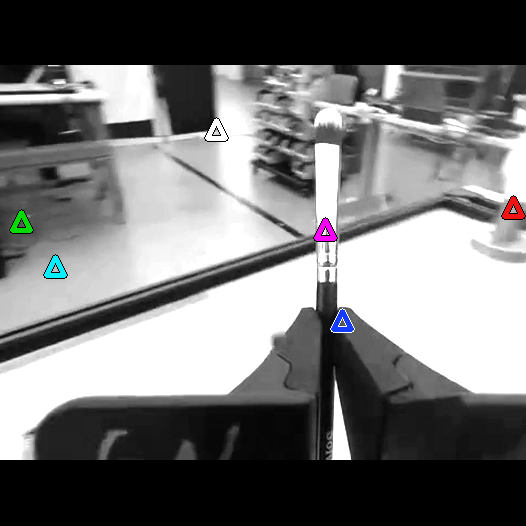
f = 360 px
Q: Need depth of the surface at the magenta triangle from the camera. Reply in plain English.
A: I'd say 0.1 m.
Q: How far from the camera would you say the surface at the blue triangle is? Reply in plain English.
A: Its depth is about 0.1 m.
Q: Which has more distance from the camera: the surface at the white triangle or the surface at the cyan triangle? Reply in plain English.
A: Probably the surface at the white triangle.
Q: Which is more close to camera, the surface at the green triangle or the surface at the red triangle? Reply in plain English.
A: Pretty sure it's the surface at the red triangle.
